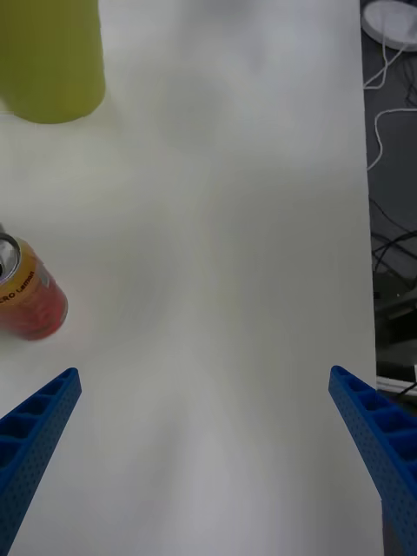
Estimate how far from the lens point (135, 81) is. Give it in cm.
Somewhere near 56.1 centimetres.
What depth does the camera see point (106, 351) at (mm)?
364 millimetres.
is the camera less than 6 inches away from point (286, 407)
No
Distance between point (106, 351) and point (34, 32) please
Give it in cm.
That's roughly 36.7 centimetres.
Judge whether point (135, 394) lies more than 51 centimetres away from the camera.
No
